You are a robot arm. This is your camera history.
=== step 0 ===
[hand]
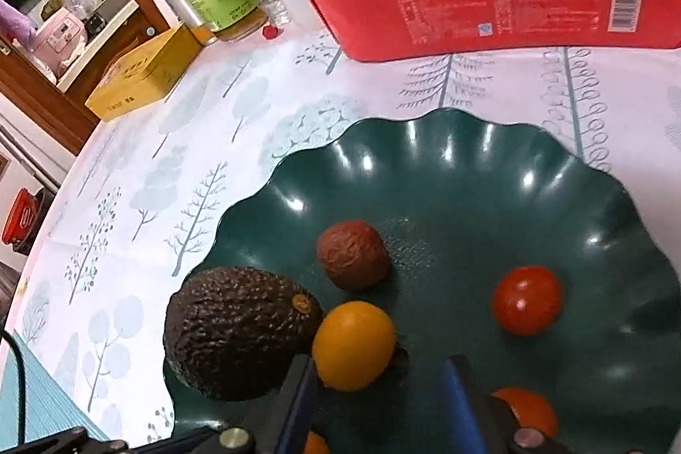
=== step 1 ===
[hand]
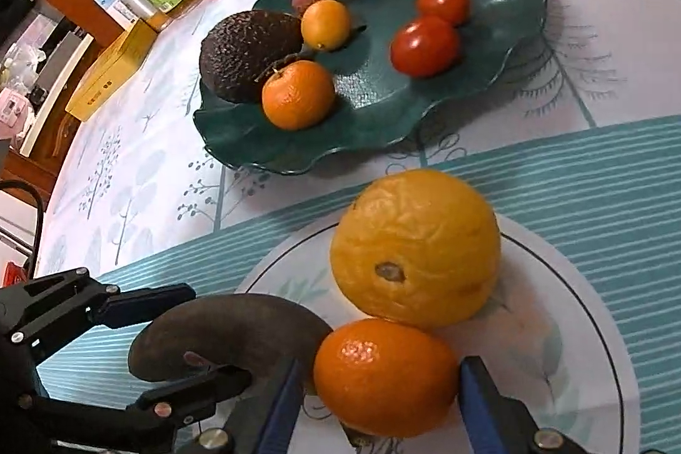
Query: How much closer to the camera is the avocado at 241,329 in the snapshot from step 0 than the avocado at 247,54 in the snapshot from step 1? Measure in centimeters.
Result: 5.3 cm.
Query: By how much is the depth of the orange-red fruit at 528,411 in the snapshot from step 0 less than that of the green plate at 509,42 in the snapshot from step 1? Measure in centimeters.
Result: 2.6 cm.
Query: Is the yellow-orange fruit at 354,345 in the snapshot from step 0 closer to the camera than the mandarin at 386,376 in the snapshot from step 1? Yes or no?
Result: No.
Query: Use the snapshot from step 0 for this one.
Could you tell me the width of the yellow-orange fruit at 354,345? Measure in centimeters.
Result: 3.1 cm.
